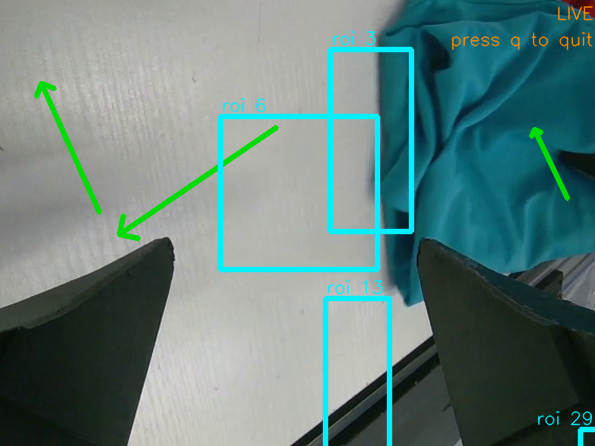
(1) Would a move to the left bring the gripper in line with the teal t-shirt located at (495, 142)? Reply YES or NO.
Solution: NO
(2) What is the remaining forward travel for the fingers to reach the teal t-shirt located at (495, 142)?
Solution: approx. 14.1 cm
